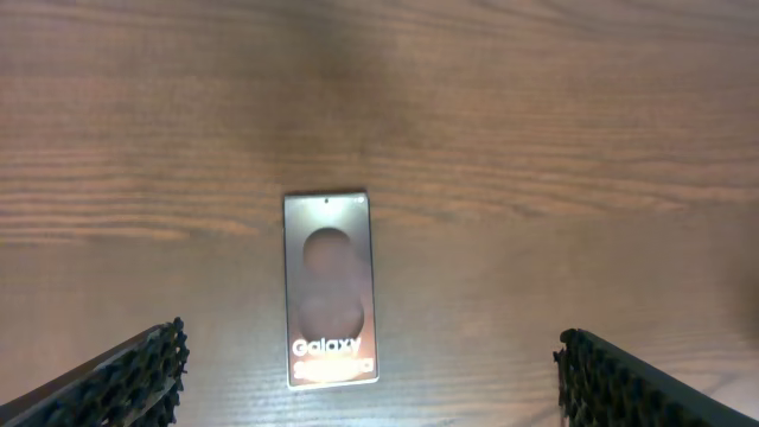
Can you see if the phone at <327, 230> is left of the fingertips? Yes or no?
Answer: yes
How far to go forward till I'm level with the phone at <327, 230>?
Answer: Roughly 23 centimeters.
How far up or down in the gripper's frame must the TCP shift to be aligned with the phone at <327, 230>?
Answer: Down by 9 centimeters.
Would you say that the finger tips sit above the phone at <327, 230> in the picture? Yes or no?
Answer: No.
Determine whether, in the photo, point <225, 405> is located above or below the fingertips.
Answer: Below.
